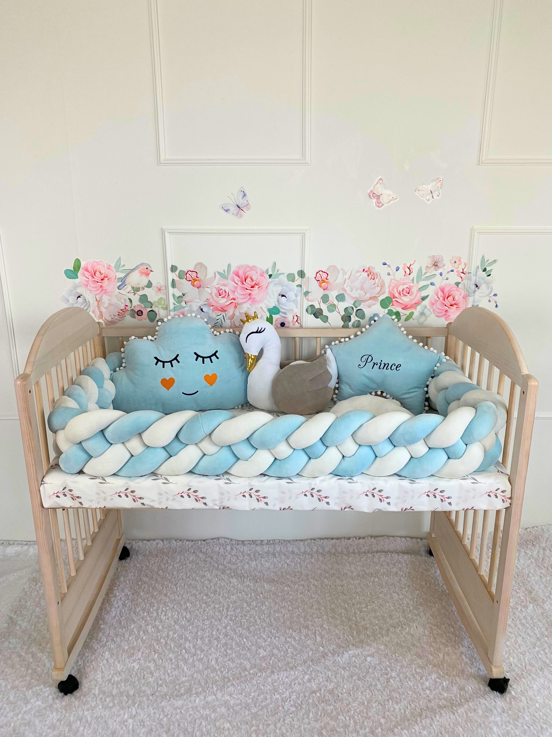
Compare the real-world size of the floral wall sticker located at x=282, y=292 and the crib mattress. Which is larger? the floral wall sticker
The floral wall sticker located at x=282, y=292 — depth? about 218 centimetres
